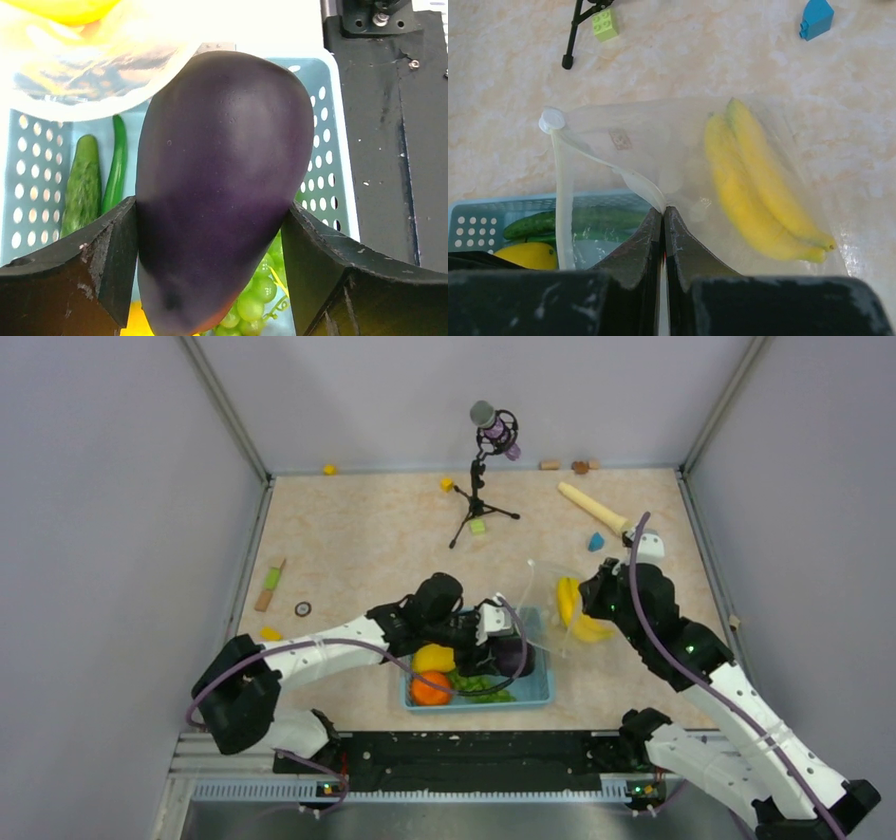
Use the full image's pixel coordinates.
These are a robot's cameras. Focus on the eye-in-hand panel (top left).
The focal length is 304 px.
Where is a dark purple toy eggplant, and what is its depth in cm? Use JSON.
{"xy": [216, 182], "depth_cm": 10.1}
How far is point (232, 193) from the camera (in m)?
0.102
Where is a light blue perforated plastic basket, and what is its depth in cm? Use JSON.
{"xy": [329, 139], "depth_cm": 20.0}
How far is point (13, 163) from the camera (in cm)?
18.3
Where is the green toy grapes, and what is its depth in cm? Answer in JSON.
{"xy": [251, 304], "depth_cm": 20.5}
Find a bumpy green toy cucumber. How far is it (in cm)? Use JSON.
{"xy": [83, 186], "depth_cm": 22.9}
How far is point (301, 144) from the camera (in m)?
0.108
